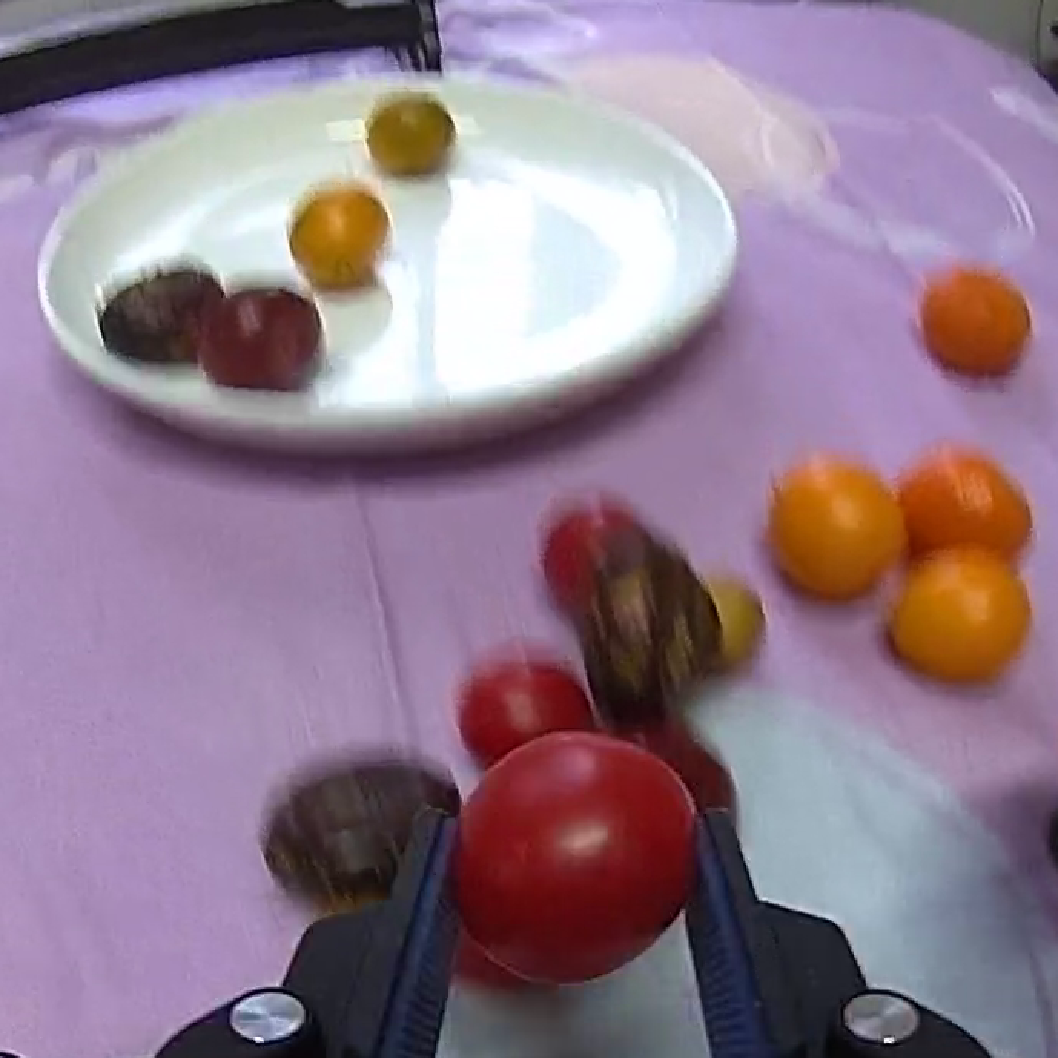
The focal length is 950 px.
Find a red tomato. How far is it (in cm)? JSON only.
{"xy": [573, 854], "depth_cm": 10.4}
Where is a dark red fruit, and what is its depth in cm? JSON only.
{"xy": [263, 340], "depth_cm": 25.9}
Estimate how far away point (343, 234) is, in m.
0.303
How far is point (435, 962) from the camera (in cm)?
9.4
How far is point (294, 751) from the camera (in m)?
0.218
